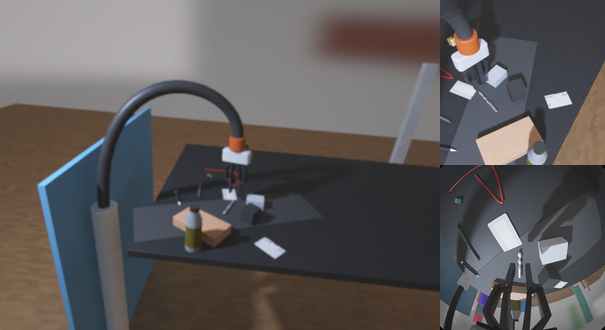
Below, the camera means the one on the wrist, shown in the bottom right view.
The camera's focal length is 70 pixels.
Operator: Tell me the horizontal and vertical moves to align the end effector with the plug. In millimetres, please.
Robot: 173 millimetres to the left, 173 millimetres up
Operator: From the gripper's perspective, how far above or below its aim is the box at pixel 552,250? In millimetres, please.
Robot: 33 millimetres up
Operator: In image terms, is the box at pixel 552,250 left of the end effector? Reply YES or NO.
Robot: NO
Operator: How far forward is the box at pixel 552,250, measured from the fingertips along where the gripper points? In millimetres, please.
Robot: 15 millimetres
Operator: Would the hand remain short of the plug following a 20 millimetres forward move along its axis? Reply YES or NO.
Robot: YES
